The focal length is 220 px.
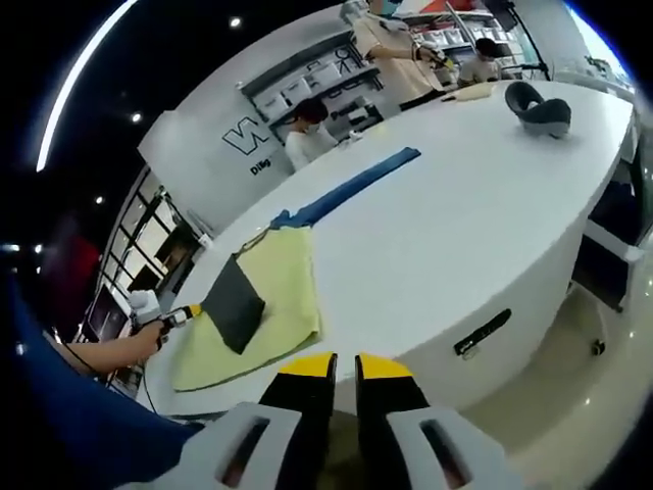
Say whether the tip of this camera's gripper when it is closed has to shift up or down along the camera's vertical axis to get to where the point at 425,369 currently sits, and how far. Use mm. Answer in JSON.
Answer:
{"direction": "down", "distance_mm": 46}

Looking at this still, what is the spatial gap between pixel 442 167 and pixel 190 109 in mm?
3272

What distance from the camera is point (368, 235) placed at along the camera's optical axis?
298 millimetres

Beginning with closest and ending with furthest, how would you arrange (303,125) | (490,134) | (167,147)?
(490,134), (303,125), (167,147)

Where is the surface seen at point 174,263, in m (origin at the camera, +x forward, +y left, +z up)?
(2.160, 2.075, -0.096)

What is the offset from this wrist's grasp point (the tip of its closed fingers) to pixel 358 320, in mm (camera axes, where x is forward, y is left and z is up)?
(76, -8, -7)

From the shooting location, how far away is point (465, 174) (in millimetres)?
271

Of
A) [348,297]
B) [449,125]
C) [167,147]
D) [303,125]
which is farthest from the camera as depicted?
[167,147]

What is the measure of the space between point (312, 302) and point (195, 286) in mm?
716

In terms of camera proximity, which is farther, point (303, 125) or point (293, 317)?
point (303, 125)

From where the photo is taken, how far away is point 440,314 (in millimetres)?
159

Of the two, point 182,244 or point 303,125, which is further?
point 182,244

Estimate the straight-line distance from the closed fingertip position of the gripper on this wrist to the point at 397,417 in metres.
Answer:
0.074

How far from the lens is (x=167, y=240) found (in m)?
3.010

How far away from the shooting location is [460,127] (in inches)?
16.43

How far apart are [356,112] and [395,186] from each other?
7.938 feet

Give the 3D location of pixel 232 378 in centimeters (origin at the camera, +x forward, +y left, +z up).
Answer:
(23.4, 14.5, -16.6)

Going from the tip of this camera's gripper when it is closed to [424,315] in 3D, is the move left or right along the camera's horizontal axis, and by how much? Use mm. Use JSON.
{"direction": "right", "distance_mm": 61}

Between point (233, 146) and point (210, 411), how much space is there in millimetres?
3028

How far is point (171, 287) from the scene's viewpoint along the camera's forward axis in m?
1.923

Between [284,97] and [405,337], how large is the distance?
2.473m

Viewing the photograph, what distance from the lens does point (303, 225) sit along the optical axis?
44.1cm

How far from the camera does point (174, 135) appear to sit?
197.9cm

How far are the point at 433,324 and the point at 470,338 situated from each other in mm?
55

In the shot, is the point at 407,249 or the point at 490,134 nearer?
the point at 407,249

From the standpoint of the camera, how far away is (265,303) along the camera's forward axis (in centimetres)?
31.3

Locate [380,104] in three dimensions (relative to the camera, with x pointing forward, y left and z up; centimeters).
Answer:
(171.7, -40.3, 149.0)
